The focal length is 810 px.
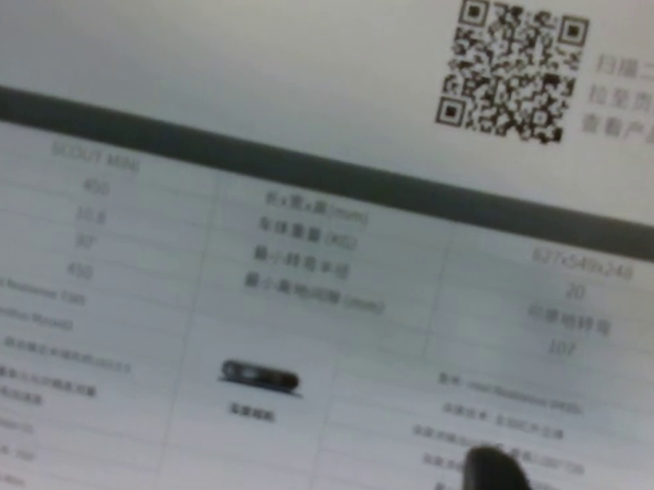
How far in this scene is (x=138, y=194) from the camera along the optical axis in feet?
0.501

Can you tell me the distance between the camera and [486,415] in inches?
5.73

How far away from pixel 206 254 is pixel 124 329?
0.021 m

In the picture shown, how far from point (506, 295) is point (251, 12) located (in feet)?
0.228

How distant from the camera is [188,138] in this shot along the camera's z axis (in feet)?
0.499

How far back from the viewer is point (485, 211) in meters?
0.146

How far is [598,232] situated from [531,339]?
2.2cm

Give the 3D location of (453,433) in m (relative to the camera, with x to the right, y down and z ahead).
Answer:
(0.023, 0.034, 0.146)

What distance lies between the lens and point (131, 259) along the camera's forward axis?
15.2 cm

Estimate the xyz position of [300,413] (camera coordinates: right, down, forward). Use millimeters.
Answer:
(-5, 31, 149)

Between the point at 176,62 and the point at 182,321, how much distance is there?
1.89 inches

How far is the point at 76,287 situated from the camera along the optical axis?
0.504 feet

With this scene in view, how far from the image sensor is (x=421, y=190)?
14.8 cm

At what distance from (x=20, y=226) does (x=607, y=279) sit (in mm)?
109

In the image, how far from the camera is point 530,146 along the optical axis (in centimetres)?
14.6

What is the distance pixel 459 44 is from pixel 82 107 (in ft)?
0.232

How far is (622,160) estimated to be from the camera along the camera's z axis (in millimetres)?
144

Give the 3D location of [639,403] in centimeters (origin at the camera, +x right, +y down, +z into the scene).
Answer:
(5.5, 2.8, 14.3)
